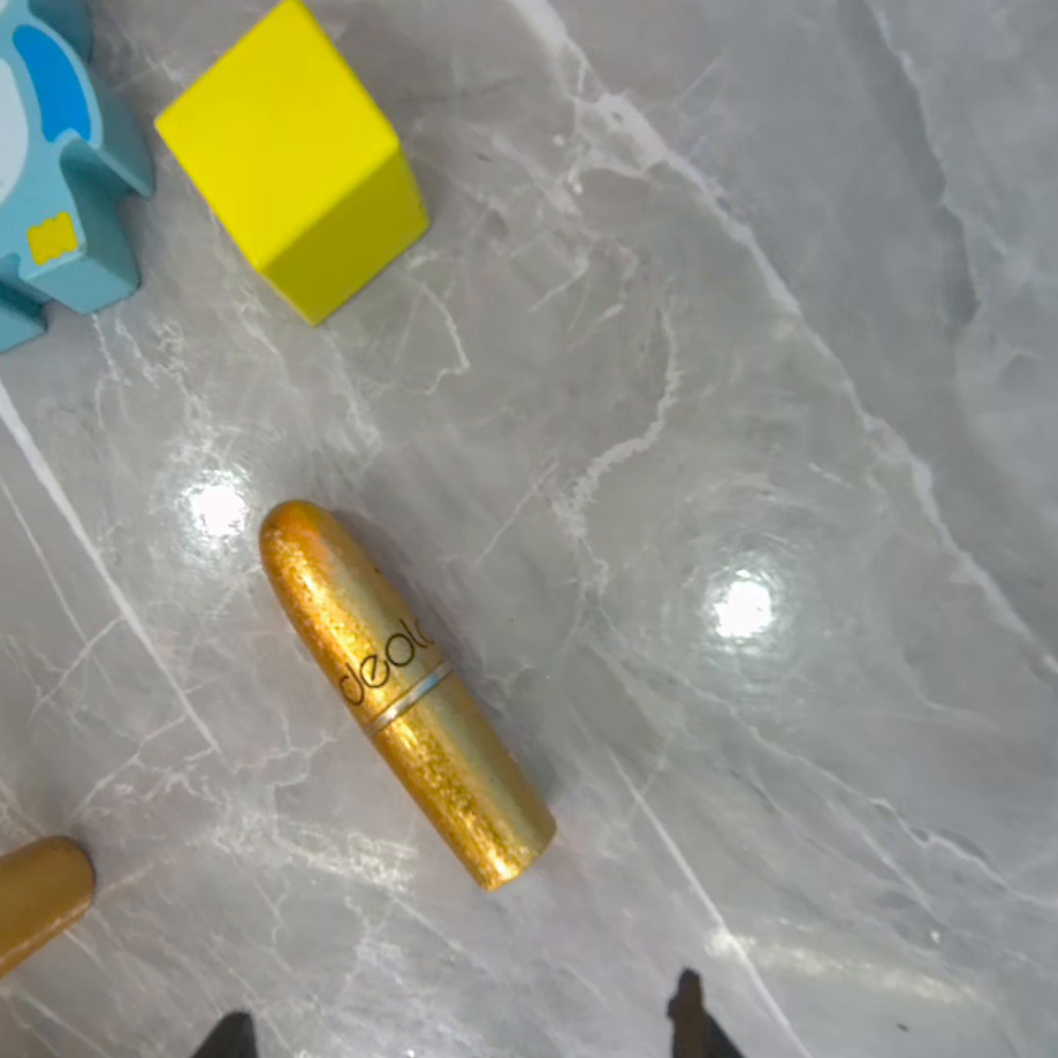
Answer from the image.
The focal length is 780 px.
How wide is the yellow cube, for grasping purposes? -> 3.0 centimeters.
The gold bullet-shaped cap @ 387,668: how wide? -> 1.9 centimeters.
Need to know how long the gold bullet-shaped cap @ 387,668 is before moving on. -> 7.4 centimeters.
The yellow cube @ 279,135 is how far from the gold bullet-shaped cap @ 387,668? -> 8.2 centimeters.
